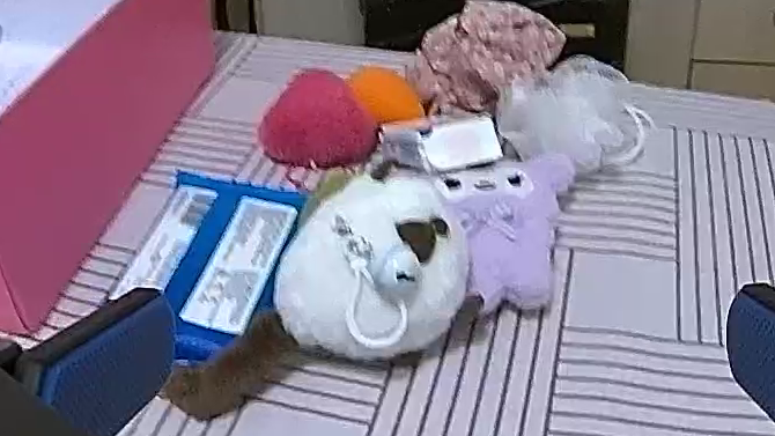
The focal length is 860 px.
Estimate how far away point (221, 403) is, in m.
0.33
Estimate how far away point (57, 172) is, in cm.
38.0
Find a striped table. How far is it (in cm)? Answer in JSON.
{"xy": [635, 411], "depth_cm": 33.2}
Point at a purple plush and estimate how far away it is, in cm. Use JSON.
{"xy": [519, 226], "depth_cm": 39.5}
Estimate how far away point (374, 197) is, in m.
0.35
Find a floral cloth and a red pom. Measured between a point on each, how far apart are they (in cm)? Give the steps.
Floral cloth: pixel (491, 46), depth: about 50.0 cm
Red pom: pixel (317, 122), depth: about 47.1 cm
Offset across the image: about 10.6 cm
Depth offset = 50.0 - 47.1 = 2.9 cm
Straight-line distance = sqrt(offset across the image^2 + depth offset^2) = sqrt(10.6^2 + 2.9^2) = 11.0 cm
